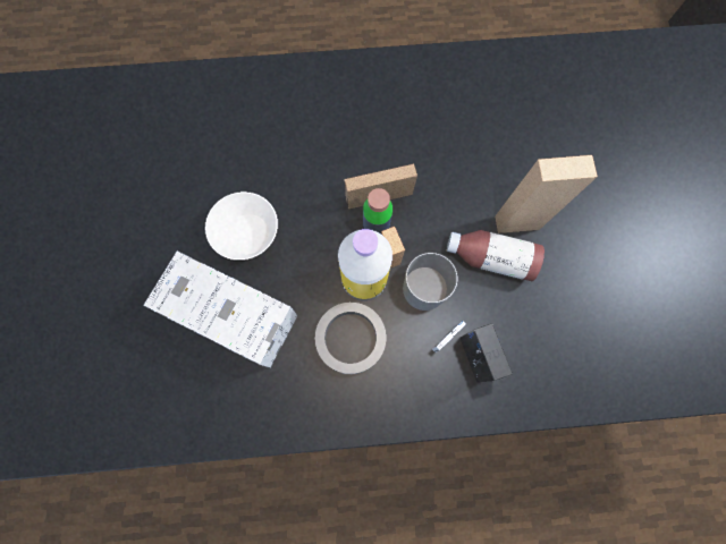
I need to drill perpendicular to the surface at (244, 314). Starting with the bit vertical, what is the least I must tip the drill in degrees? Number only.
0
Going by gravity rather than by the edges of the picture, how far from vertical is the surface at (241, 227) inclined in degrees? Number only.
90
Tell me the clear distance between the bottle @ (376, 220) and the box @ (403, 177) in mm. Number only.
19
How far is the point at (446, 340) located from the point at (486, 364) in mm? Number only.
72
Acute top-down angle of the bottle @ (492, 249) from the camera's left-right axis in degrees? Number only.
15
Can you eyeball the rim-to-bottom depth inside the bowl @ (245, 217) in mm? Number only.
40
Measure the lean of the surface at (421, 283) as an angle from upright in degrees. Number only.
90
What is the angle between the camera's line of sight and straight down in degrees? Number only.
15
